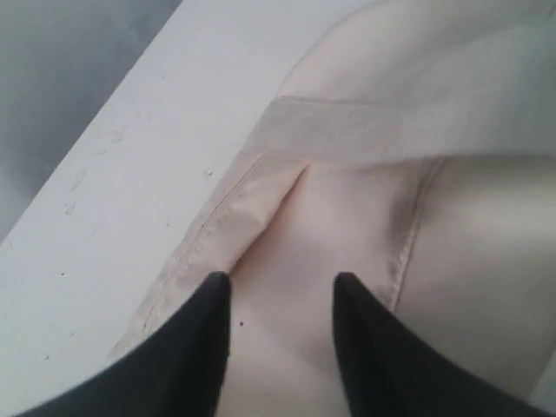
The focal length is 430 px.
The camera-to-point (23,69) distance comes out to 44.5 cm.
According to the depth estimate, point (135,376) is 7.3 cm from the camera.
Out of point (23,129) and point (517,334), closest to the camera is point (517,334).
